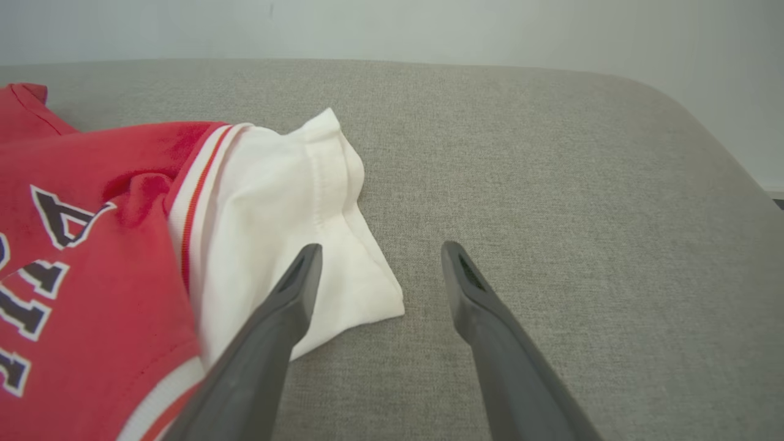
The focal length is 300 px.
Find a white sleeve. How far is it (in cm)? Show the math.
Position in the image: (294, 207)
Edges: (190, 255), (366, 224)
Size in pixels = sqrt((366 - 190)**2 + (255 - 224)**2) = 179 px
Real size ~ 8.0 cm
Depth = focal length * real size / size in pixels = 300 * 8.0 / 179 = 13.4 cm
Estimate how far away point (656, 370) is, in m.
0.128
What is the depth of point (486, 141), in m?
0.212
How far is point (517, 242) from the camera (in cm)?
16.2
